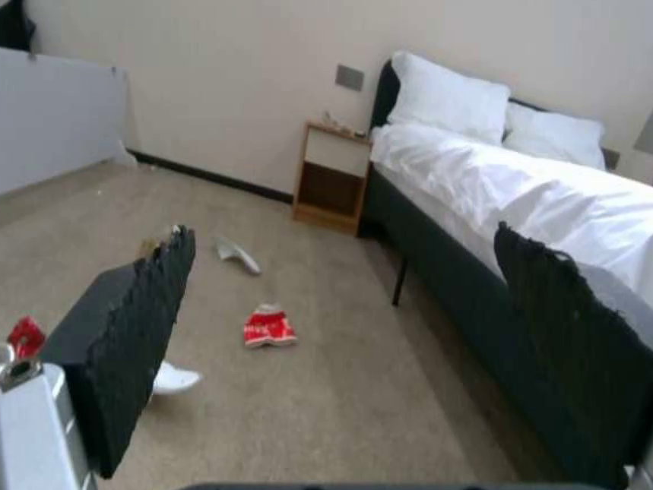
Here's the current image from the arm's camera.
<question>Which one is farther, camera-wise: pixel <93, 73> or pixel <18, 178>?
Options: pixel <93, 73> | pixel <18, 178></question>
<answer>pixel <93, 73></answer>
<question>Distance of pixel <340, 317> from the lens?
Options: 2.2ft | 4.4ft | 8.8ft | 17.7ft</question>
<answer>4.4ft</answer>
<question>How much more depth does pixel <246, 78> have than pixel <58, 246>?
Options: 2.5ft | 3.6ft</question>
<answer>3.6ft</answer>
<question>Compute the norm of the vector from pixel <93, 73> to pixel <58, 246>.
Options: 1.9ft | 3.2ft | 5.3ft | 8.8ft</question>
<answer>3.2ft</answer>
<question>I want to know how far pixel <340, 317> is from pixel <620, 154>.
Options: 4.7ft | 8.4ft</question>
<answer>8.4ft</answer>
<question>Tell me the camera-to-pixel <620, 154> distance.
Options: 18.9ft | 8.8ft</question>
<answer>8.8ft</answer>
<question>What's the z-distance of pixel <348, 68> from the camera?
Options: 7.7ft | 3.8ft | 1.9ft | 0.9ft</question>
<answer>7.7ft</answer>
